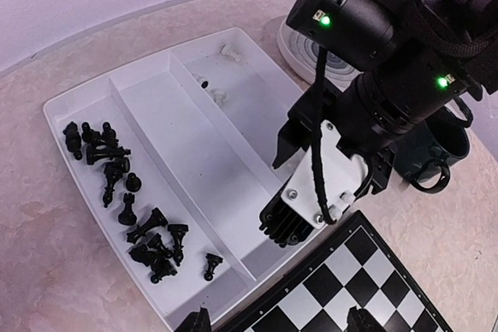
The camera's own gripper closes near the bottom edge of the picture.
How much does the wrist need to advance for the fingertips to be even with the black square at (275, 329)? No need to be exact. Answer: 0.09 m from the fingertips.
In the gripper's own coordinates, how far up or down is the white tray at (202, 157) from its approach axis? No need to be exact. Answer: It's 0.03 m down in the gripper's frame.
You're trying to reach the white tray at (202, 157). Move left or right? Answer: left
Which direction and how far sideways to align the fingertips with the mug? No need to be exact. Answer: From here, 0.19 m right.
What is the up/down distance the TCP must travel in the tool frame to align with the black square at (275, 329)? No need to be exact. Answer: Move 0.14 m down.
